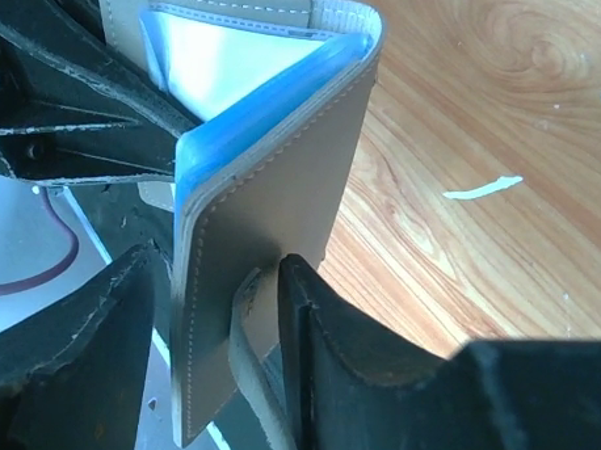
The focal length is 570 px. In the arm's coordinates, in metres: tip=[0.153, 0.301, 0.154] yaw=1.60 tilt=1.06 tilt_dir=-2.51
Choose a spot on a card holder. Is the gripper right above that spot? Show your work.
Card holder: at (256, 214)
Spot straight below the gripper: (454, 214)
Error right in the image: about 0.031 m, ignoring height (the point only appears left of the landing spot because of the viewpoint)
Error up in the image: about 0.016 m
Image right, in the arm's axes = (cos(yaw), sin(yaw)) = (cos(1.60), sin(1.60)) = (-0.029, 1.000)
Image up, in the arm's axes = (-sin(yaw), cos(yaw)) = (-1.000, -0.029)
Move = error right * image right + error up * image up = 0.031 * (-0.029, 1.000) + 0.016 * (-1.000, -0.029) = (-0.017, 0.031) m
New position = tip + move = (0.153, 0.301) + (-0.017, 0.031) = (0.136, 0.332) m
Distance to move = sqrt((-0.017)^2 + 0.031^2) = 0.035 m
Lined up (within 0.02 m)? 0.035 >= 0.02, so no
